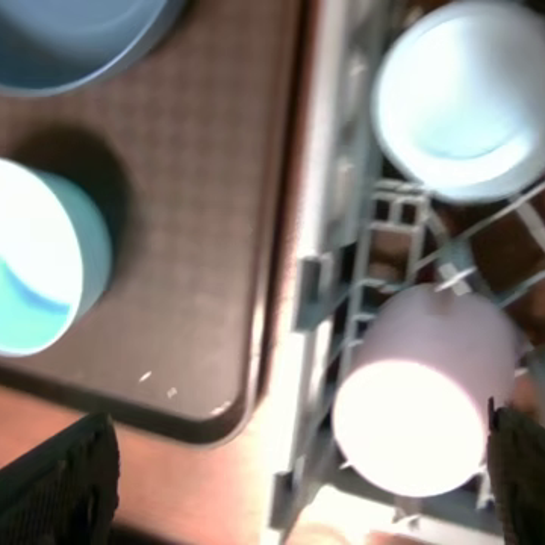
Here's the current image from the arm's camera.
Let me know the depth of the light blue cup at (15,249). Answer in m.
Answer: 0.342
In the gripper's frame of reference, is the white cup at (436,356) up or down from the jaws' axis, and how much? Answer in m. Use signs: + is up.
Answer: -0.033
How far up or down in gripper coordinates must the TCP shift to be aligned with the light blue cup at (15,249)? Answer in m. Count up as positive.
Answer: -0.057
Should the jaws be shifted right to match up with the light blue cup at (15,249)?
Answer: no
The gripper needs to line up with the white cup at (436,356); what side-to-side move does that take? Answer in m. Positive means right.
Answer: +0.053
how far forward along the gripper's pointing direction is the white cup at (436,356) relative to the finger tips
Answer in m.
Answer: 0.081
